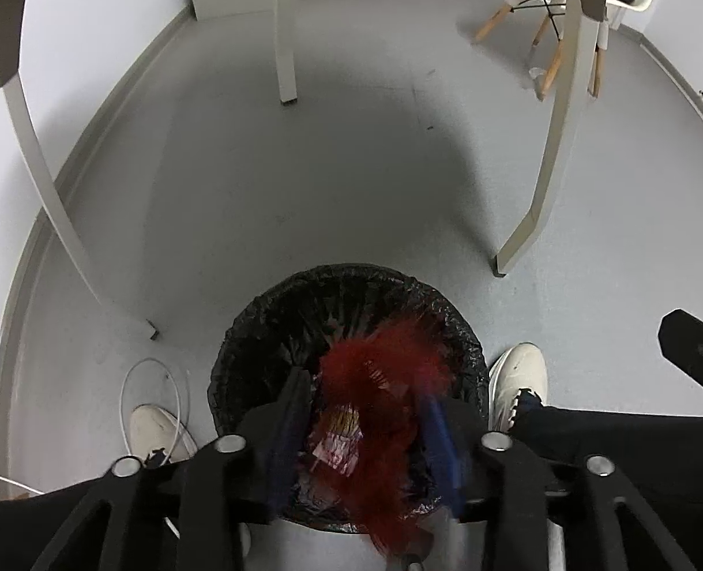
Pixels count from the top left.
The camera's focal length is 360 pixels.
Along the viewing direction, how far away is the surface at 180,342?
566 millimetres
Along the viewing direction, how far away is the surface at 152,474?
65 millimetres
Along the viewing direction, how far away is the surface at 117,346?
558 millimetres
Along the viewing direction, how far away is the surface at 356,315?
418 millimetres
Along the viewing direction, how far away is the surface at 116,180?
724 millimetres
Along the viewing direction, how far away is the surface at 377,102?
832 millimetres
